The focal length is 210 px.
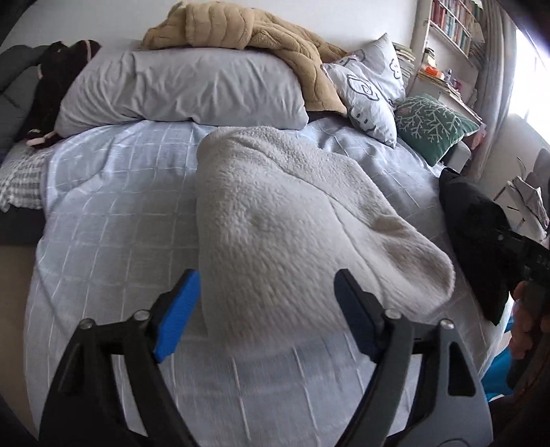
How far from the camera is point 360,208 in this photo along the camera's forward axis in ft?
0.780

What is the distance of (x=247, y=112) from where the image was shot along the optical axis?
0.525m

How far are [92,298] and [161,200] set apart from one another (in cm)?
20.6

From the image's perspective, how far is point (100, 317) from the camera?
0.620 feet

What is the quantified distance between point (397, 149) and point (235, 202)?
2.209 ft

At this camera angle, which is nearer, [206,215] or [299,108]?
[206,215]

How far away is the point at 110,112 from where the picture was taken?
0.379m

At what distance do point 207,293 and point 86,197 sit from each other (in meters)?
0.361

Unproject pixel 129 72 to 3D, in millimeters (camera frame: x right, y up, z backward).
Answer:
(-353, 382, -350)

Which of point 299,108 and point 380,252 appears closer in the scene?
point 380,252

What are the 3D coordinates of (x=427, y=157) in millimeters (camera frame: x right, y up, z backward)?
(656, 267, -664)

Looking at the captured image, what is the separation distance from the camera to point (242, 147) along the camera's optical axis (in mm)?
262

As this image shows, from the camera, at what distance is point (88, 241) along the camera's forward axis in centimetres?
25.1

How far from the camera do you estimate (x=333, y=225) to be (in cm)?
19.3

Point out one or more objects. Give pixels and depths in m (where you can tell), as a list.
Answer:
- bed (113, 213): 0.299 m
- black garment (477, 244)
- green cushion (435, 125)
- white fleece garment (295, 224): 0.179 m
- tan blanket (248, 31)
- grey pillow (185, 89)

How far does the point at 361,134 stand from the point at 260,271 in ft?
2.118

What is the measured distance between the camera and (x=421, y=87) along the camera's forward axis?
78.3 cm
